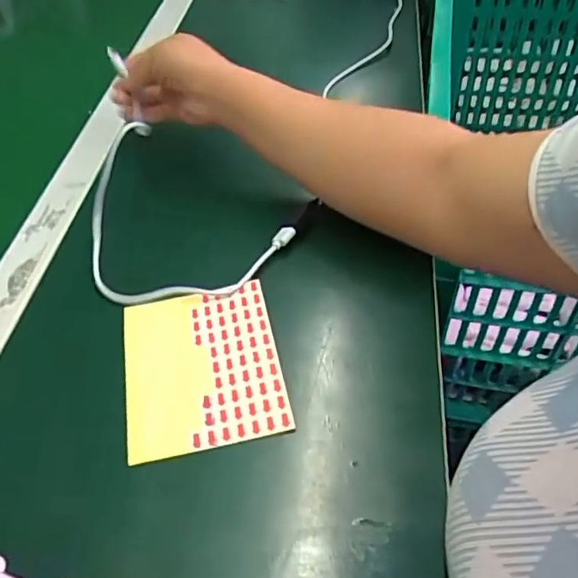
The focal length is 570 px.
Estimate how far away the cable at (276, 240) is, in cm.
44.7
